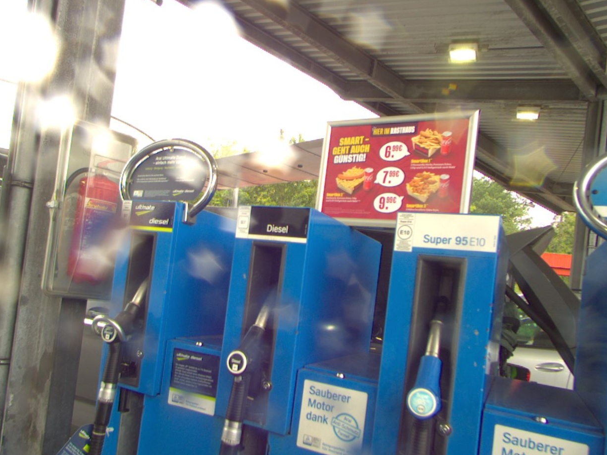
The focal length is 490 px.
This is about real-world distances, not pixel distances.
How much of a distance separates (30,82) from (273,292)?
4.22 ft

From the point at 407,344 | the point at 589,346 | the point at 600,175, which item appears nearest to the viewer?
the point at 589,346

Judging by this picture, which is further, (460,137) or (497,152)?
(497,152)

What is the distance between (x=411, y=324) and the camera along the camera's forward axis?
2237 mm

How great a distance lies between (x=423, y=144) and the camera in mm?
1312

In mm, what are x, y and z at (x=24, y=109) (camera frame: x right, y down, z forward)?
(-1190, -486, 2003)

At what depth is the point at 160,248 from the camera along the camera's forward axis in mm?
1344

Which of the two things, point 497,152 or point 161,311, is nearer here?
point 497,152

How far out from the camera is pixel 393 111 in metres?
1.49

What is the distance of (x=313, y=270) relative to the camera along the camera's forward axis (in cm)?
118

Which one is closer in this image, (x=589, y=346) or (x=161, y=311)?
(x=589, y=346)

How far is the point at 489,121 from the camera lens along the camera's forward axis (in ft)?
4.31

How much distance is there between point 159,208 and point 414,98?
2.49ft

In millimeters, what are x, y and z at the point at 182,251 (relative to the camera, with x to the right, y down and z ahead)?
(-370, 70, 1466)

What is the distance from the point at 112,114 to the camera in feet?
6.30

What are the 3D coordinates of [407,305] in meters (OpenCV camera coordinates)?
(0.40, 0.30, 1.97)

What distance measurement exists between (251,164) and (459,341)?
12313mm

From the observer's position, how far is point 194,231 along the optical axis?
131cm

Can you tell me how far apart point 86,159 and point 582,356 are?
1.76m

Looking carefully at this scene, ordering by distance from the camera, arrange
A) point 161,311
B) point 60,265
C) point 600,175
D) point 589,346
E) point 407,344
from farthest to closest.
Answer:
point 600,175
point 161,311
point 407,344
point 60,265
point 589,346

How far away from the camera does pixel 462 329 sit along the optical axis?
2.23 metres

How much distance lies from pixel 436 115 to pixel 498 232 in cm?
31

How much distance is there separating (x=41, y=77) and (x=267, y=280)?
1.23 metres
